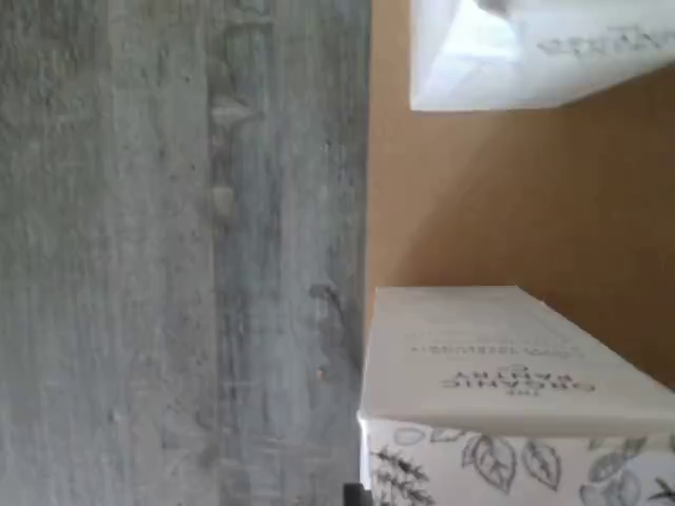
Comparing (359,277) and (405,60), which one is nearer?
(405,60)

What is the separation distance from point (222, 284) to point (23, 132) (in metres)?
0.143

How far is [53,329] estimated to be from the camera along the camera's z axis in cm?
38.7

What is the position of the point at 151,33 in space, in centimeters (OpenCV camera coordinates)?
(-11.0, -13.0, 36.0)

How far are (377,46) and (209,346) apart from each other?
20.1 cm

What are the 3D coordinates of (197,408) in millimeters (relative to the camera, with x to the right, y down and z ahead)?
(-92, 88, 392)

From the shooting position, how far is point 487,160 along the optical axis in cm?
29.3

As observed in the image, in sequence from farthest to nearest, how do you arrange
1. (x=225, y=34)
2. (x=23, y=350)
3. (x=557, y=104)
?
(x=23, y=350), (x=225, y=34), (x=557, y=104)

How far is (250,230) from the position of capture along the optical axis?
0.375m

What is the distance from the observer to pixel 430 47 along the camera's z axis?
0.618 feet

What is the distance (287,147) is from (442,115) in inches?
4.30

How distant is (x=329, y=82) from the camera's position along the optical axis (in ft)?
1.186

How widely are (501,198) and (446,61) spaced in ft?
0.448

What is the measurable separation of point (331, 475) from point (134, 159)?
22.5cm

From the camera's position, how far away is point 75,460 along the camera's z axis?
399 mm

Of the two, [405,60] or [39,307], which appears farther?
[39,307]

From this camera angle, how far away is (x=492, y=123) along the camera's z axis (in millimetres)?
290

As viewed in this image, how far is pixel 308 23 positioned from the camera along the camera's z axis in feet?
1.171

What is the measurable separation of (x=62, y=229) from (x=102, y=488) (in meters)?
0.164

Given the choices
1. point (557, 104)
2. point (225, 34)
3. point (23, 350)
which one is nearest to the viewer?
point (557, 104)

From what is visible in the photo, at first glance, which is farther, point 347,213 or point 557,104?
point 347,213

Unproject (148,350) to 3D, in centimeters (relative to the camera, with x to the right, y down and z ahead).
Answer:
(-12.1, 5.2, 38.7)

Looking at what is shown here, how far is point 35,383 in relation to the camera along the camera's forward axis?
0.392 metres
